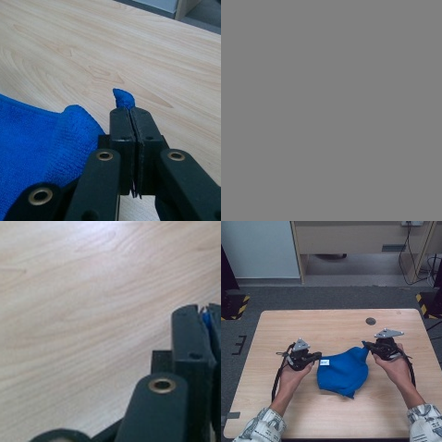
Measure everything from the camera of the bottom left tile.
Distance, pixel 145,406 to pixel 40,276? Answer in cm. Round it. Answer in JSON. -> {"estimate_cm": 18}
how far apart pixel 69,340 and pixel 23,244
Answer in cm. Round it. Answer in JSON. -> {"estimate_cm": 9}
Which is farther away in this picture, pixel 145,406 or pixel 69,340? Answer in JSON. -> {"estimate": "pixel 69,340"}
